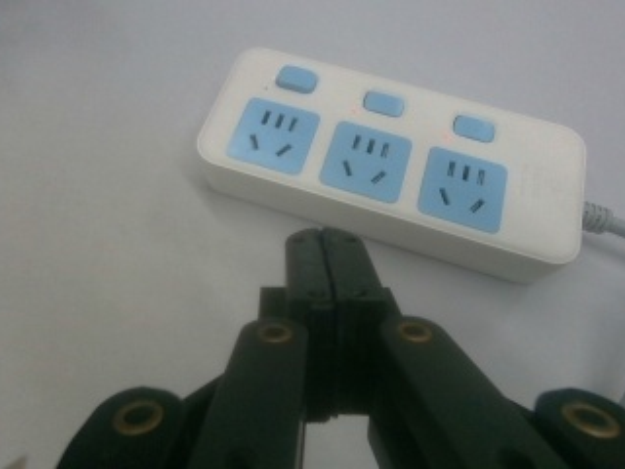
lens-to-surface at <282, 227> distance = 20.3 cm
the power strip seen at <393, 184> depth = 18.2 cm
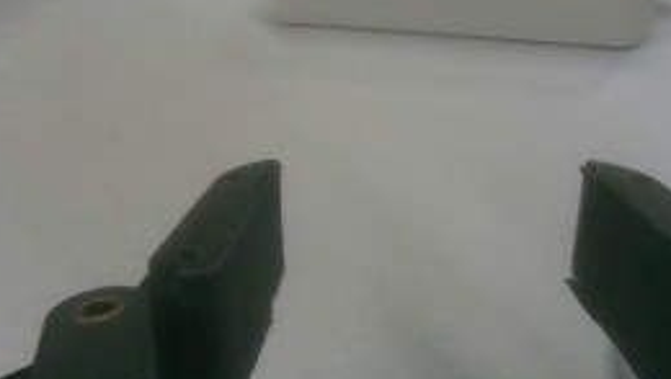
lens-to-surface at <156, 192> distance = 20.6 cm
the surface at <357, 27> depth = 25.0 cm
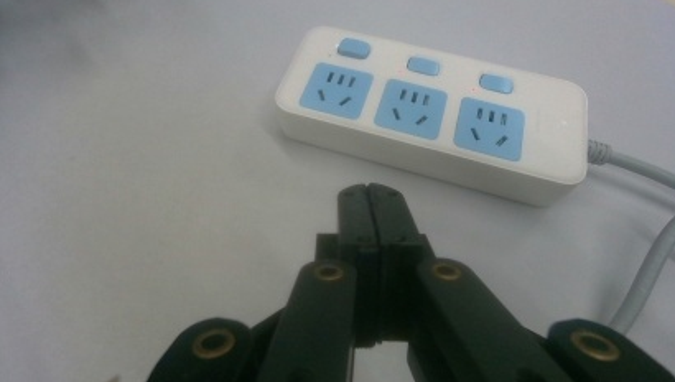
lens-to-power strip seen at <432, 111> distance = 19.2 cm
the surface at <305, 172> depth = 20.9 cm
